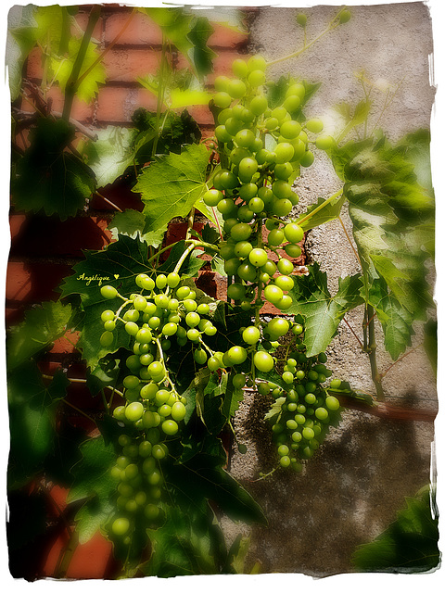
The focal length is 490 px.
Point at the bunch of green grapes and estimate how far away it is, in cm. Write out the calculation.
Pixel: (150, 385)
Opposite edges: (128, 537), (163, 274)
Size in pixels = sqrt((163 - 128)^2 + (537 - 274)^2) = 265 px
Real size ≈ 24.5 cm
Distance = focal length * real size / size in pixels = 490 * 24.5 / 265 = 45.3 cm
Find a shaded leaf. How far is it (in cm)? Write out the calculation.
Pixel: (51, 172)
Opposite edges: (48, 118), (54, 213)
Size in pixels = sqrt((54 - 48)^2 + (213 - 118)^2) = 95 px
Real size ≈ 10.5 cm
Distance = focal length * real size / size in pixels = 490 * 10.5 / 95 = 54.2 cm
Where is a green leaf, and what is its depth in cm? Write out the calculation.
Pixel: (94, 303)
Opposite edges: (88, 365), (121, 235)
Size in pixels = sqrt((121 - 88)^2 + (365 - 235)^2) = 134 px
Real size ≈ 13.1 cm
Distance = focal length * real size / size in pixels = 490 * 13.1 / 134 = 47.9 cm
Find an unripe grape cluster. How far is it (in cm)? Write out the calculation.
Pixel: (259, 182)
Opposite edges: (257, 56), (259, 302)
Size in pixels = sqrt((259 - 257)^2 + (302 - 56)^2) = 246 px
Real size ≈ 20.9 cm
Distance = focal length * real size / size in pixels = 490 * 20.9 / 246 = 41.6 cm
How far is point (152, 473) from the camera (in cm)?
46.4
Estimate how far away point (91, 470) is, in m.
0.477
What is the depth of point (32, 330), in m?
0.550
